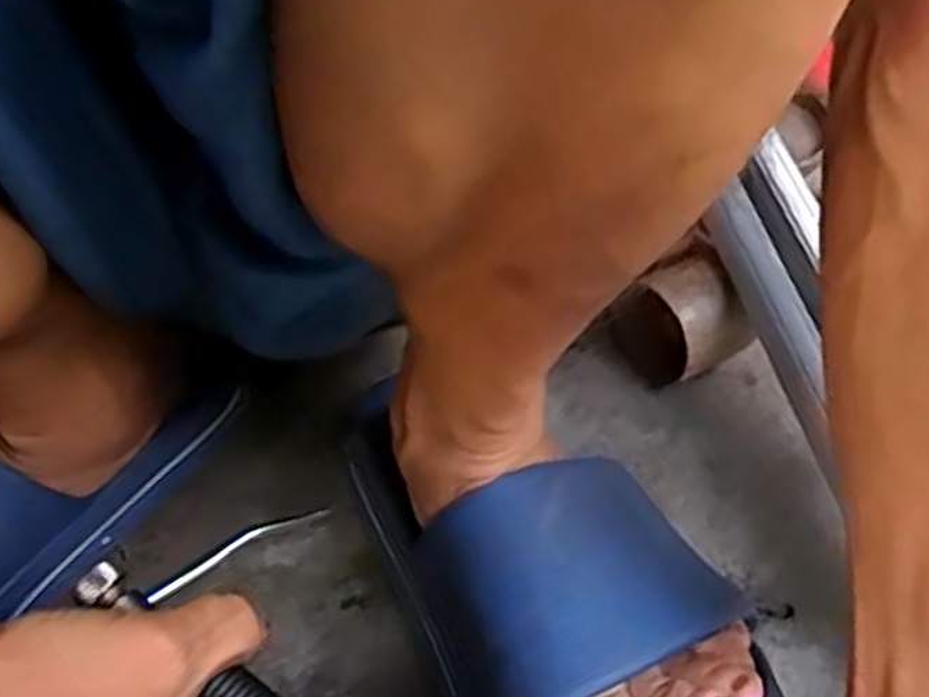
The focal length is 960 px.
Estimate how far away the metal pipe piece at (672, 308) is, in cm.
52.7
